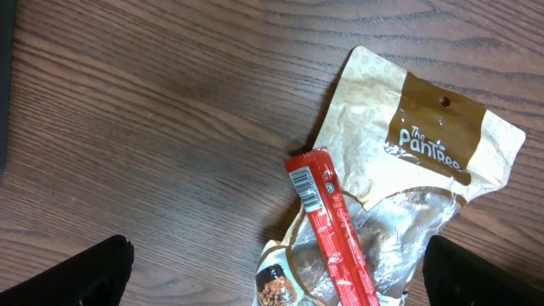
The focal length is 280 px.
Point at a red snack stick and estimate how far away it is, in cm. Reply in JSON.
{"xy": [310, 168], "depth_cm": 20.1}
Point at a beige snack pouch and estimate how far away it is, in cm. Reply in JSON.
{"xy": [423, 149], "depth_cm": 19.3}
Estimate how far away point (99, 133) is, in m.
0.21
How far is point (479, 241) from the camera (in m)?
0.24
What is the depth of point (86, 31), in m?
0.20
